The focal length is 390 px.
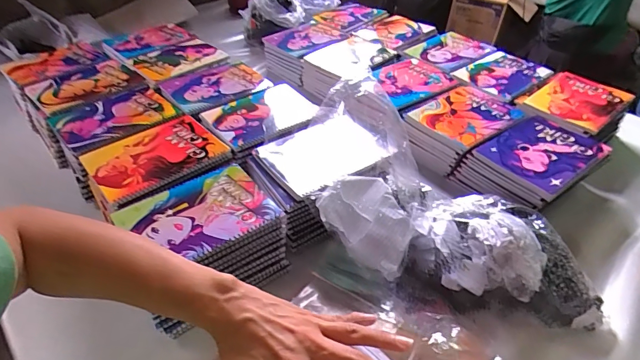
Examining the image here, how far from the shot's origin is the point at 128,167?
61.8 cm

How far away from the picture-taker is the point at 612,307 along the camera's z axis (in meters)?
0.550

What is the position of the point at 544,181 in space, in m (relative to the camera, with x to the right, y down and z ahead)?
(0.364, 0.002, 0.634)

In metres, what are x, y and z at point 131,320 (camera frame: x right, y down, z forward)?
(-0.254, 0.190, 0.526)

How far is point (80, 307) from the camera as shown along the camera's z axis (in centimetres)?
53.7

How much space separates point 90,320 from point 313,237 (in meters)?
0.335

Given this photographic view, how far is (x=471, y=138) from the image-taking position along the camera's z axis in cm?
72.8

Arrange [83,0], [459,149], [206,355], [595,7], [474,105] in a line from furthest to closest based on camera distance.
[595,7] > [83,0] > [474,105] > [459,149] > [206,355]

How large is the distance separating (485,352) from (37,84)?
0.950m

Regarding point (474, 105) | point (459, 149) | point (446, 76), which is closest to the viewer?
point (459, 149)

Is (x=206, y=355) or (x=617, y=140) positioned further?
(x=617, y=140)

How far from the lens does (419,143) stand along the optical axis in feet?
2.539

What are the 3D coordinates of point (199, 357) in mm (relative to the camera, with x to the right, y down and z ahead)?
(-157, 230, 506)

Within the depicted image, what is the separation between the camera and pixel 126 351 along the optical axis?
1.664 feet

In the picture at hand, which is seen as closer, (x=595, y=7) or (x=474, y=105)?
(x=474, y=105)

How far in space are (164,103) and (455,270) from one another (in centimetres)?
61.5

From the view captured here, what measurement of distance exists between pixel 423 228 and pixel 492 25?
1.723 meters

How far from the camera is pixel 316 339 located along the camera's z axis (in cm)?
30.3

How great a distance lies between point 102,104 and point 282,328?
2.115 feet

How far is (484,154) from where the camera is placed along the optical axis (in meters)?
0.695

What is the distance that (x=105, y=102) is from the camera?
756 mm

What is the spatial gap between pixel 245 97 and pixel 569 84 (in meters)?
0.701

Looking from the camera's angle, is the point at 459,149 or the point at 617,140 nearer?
the point at 459,149
